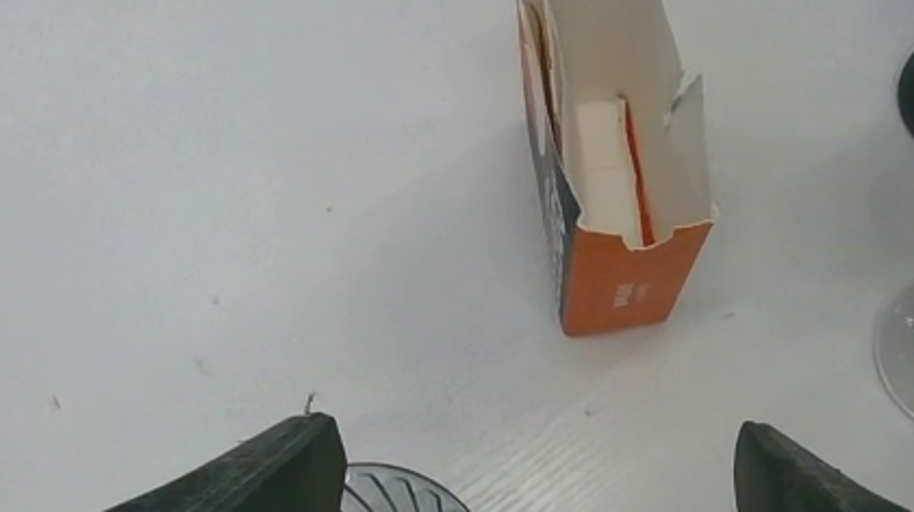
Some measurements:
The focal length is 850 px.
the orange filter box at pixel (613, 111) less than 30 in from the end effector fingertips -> yep
